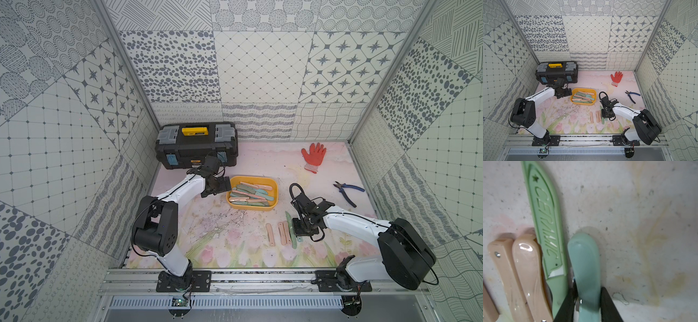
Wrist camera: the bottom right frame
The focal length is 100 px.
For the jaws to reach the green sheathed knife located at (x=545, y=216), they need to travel 2.9 cm left, 6.7 cm up and 0.7 cm forward.
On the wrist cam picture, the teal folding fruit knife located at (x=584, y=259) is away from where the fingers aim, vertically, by 4.0 cm up.
